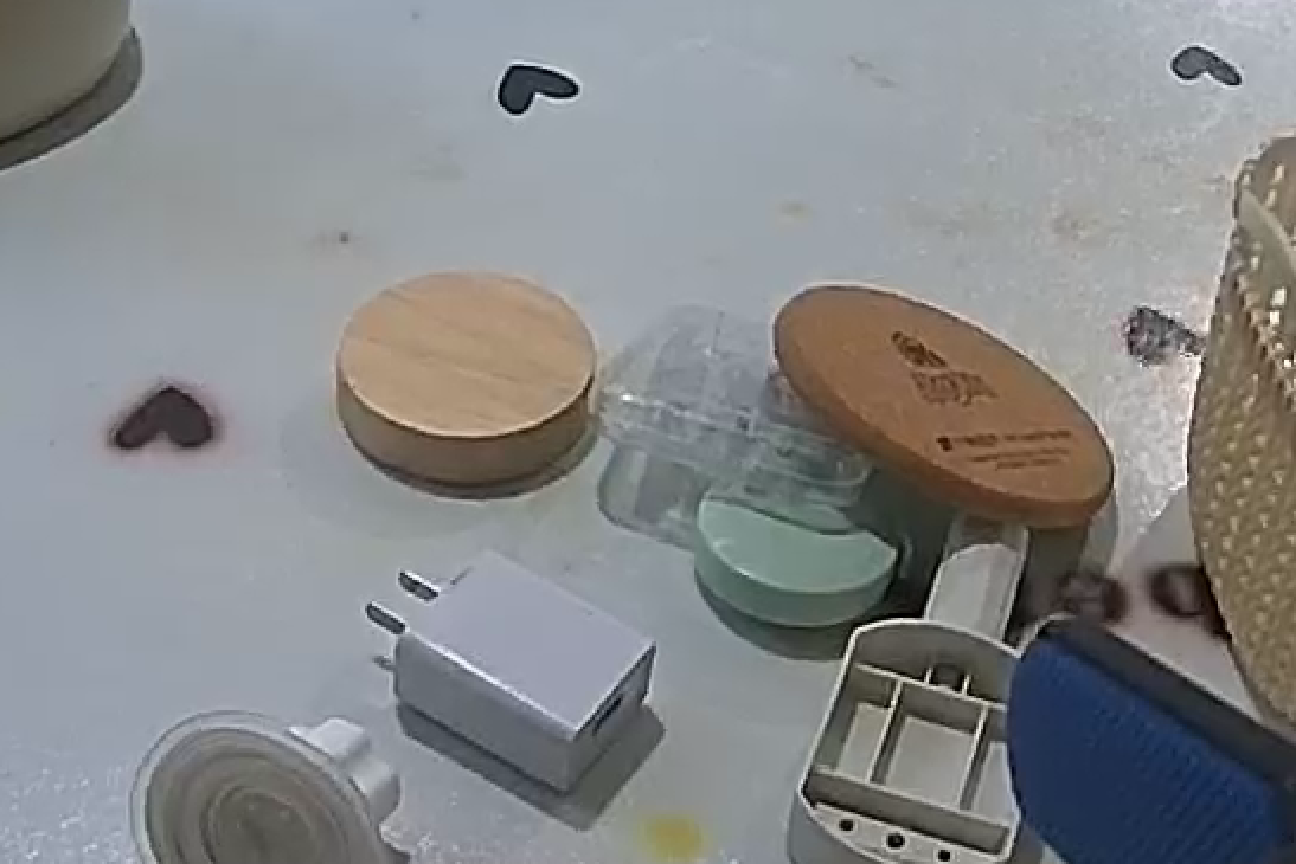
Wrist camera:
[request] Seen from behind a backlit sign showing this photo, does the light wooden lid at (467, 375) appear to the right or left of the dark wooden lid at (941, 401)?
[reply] right
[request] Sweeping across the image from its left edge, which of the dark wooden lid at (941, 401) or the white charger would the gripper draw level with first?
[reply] the white charger
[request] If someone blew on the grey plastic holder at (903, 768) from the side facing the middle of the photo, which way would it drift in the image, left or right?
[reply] right
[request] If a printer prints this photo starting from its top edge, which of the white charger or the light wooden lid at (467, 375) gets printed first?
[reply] the light wooden lid
